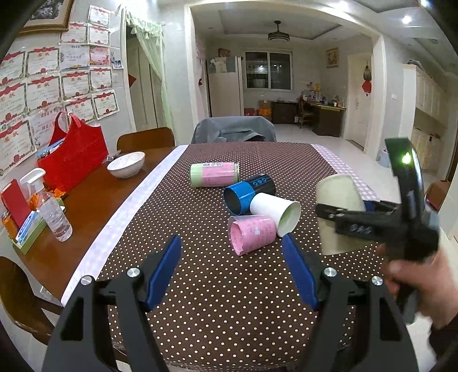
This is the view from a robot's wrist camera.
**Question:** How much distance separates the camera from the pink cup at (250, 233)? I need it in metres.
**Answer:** 0.271

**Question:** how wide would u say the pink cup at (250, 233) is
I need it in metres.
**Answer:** 0.059

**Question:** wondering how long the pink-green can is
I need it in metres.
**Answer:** 0.129

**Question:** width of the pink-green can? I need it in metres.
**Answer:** 0.065

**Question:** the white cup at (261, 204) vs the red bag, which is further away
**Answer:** red bag

